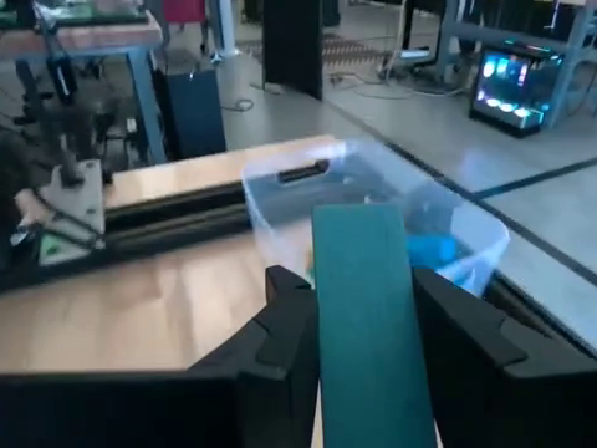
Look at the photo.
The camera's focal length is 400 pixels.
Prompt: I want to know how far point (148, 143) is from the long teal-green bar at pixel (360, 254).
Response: about 1.76 meters

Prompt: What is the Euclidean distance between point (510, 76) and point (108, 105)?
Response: about 2.58 meters

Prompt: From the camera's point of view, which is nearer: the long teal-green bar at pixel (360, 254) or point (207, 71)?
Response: the long teal-green bar at pixel (360, 254)

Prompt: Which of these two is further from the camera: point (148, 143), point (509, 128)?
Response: point (509, 128)

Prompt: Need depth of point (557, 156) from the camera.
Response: about 2.35 meters

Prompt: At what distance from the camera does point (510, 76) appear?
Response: about 2.58 meters

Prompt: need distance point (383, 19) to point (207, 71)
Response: about 3.73 meters

